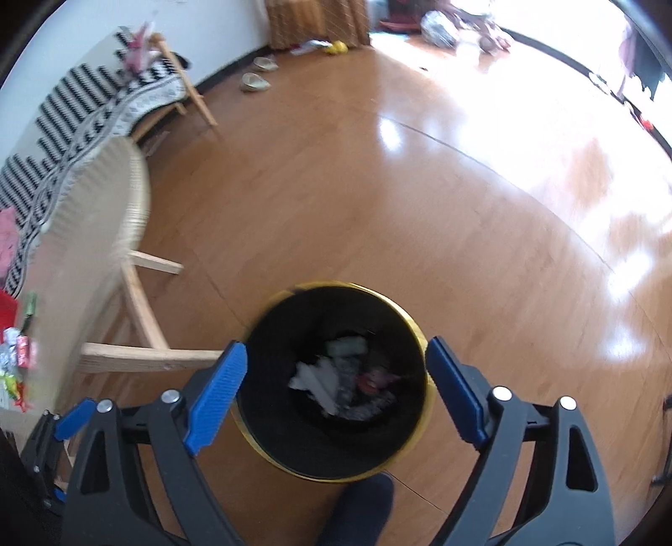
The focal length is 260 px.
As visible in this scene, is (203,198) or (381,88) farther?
(381,88)

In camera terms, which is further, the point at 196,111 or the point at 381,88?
the point at 196,111

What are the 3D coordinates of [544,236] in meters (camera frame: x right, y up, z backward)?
(0.573, 0.111, -0.541)

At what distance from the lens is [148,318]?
413 millimetres

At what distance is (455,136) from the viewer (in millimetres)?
724

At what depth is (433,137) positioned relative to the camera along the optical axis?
735 mm

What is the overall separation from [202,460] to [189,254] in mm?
621

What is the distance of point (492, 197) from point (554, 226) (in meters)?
0.220

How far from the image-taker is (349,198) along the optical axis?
2.261ft

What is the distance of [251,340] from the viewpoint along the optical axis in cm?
32.5

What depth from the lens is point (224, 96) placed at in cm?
121.6

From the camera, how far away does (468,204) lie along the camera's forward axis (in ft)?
2.027

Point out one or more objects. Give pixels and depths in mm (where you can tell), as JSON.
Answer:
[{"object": "bin", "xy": [416, 334], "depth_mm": 274}, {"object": "striped sofa", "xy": [84, 109]}]

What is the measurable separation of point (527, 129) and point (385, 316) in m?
1.013

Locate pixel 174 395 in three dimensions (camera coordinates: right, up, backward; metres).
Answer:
(-0.054, -0.039, -0.066)

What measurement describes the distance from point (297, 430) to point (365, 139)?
0.838m

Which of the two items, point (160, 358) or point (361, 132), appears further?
point (361, 132)

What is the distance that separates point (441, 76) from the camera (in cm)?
91.0
